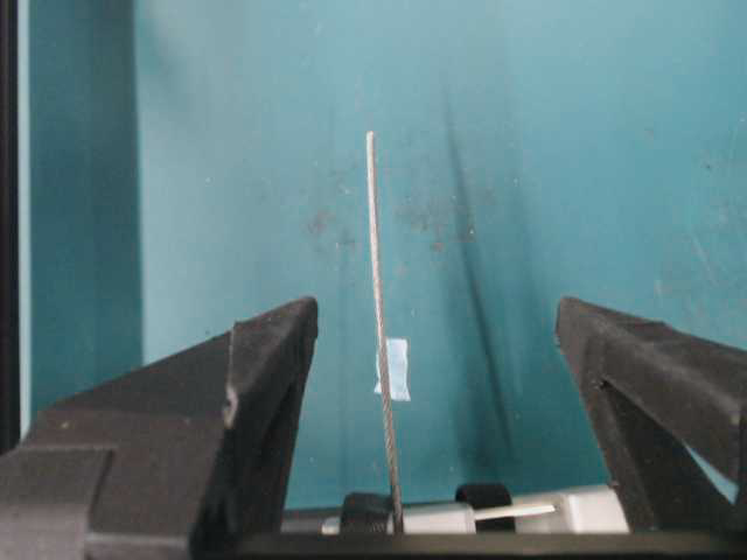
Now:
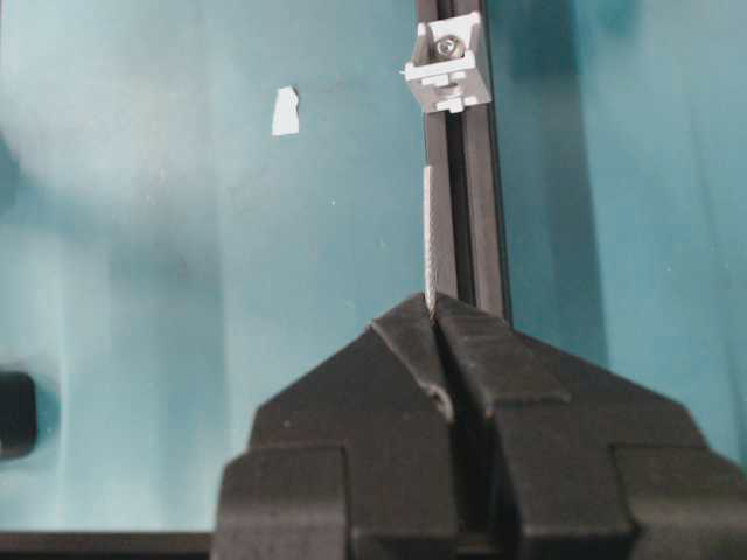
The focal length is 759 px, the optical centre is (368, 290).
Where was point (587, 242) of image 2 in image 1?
[127, 152]
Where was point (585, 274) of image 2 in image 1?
[123, 186]
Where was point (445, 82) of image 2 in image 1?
out of view
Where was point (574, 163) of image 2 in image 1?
[118, 68]
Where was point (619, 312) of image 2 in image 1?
[155, 226]
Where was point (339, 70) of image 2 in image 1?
out of view
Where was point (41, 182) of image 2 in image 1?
out of view
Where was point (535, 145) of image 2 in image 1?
[78, 45]
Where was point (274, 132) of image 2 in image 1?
out of view
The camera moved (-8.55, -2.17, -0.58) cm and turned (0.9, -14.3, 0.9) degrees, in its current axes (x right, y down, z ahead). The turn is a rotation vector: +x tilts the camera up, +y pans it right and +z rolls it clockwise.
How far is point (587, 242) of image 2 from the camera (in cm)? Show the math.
Same point in image 1: (127, 152)
Lens distortion: small
With the camera's turn undone = (127, 152) rotated by (-0.9, 14.3, -0.9) degrees = (322, 172)
Disparity in x = 322 - 587 = -265 px
Pixels from centre = 322 - 368 = -46 px
Depth = (focal length * move right - pixels from centre * move ahead) / disparity = (759 * (-8.55) - (-46) * (-0.58)) / (-265) = (-6489.45 - 26.68) / (-265) = -6516.13 / (-265) = 24.6 cm
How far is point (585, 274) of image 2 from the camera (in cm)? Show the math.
Same point in image 1: (123, 186)
Lens distortion: small
With the camera's turn undone = (123, 186) rotated by (-0.9, 14.3, -0.9) degrees = (319, 205)
Disparity in x = 319 - 585 = -266 px
Pixels from centre = 319 - 368 = -49 px
Depth = (focal length * move right - pixels from centre * move ahead) / disparity = (759 * (-8.55) - (-49) * (-0.58)) / (-266) = (-6489.45 - 28.42) / (-266) = -6517.87 / (-266) = 24.5 cm
